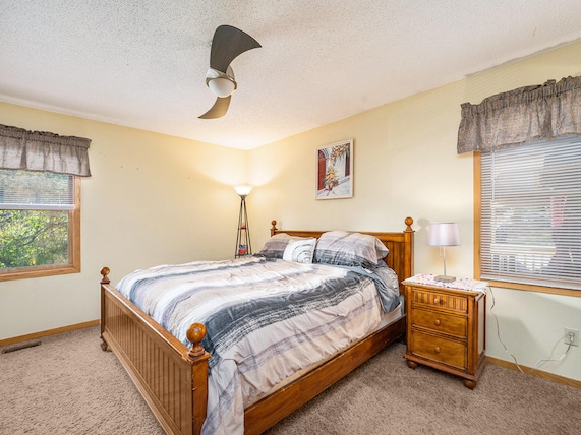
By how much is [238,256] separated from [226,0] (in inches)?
133

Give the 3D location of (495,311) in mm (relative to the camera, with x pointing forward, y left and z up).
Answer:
(2344, -1750, -806)

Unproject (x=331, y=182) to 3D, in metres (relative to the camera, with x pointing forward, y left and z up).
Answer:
(3.53, -0.52, 0.45)

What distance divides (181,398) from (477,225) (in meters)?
2.56

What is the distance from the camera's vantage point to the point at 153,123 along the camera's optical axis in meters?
3.55

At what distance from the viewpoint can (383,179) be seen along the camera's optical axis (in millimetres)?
3055

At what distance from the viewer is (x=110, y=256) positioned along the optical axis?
3442 mm

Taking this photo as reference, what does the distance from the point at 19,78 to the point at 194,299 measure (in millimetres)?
2654

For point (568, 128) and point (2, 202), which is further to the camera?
point (2, 202)

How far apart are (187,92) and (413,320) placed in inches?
117

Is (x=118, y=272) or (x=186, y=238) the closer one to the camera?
(x=118, y=272)

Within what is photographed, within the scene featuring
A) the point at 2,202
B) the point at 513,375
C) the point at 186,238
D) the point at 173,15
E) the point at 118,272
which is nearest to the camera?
the point at 173,15

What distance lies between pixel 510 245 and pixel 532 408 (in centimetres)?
115

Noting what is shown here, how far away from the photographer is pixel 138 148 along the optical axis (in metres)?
3.68

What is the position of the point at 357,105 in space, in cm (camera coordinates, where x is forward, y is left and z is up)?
(307, -75, 126)

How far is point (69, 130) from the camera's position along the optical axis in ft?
10.5

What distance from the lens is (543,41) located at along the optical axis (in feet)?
6.56

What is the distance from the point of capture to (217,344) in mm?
1330

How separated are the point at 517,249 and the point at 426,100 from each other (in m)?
1.60

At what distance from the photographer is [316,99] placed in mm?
2921

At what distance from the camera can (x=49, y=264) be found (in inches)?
123

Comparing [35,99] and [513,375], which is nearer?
[513,375]

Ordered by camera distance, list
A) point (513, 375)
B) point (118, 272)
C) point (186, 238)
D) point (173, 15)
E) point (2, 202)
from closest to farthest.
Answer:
point (173, 15), point (513, 375), point (2, 202), point (118, 272), point (186, 238)
